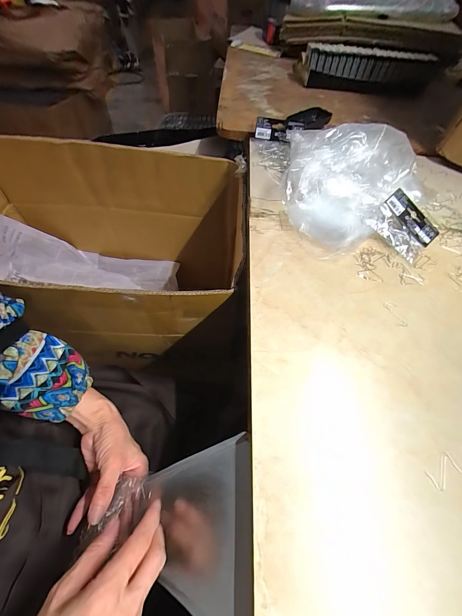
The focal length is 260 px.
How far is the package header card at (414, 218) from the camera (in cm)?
42.3
